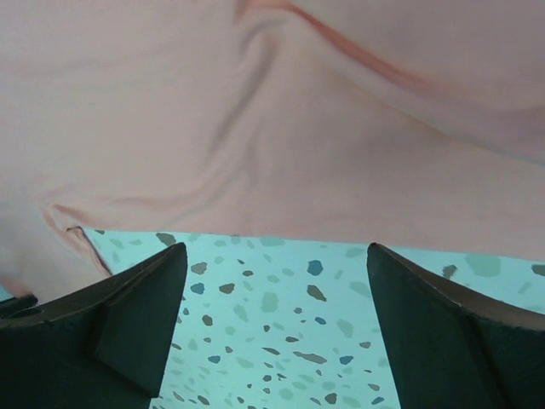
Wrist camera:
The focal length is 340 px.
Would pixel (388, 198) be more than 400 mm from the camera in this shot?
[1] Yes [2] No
2
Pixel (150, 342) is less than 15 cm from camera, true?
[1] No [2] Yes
2
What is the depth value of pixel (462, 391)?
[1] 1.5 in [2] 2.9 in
2
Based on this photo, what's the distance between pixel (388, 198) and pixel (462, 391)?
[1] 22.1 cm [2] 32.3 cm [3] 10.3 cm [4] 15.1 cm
4
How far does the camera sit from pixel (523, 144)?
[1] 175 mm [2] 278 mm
1
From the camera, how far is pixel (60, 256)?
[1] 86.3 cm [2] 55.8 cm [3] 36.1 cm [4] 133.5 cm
3
